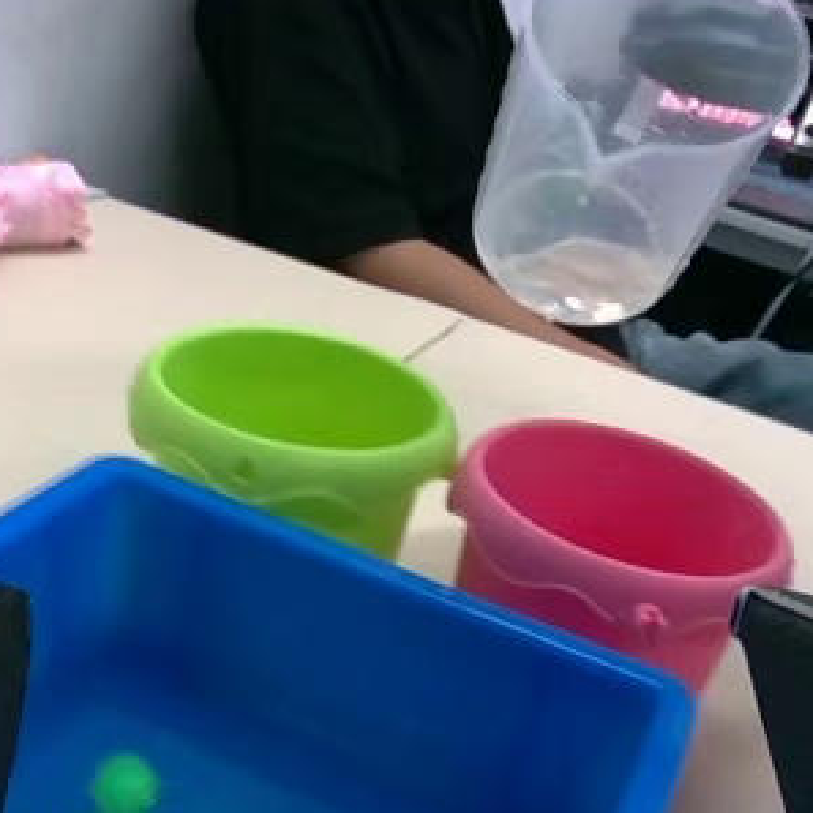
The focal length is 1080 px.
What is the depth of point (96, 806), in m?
0.307
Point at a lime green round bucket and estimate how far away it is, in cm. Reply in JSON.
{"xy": [312, 424], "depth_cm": 44.3}
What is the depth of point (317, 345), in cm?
43.2
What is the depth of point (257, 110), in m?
0.897
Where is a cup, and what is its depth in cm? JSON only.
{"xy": [639, 506], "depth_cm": 40.6}
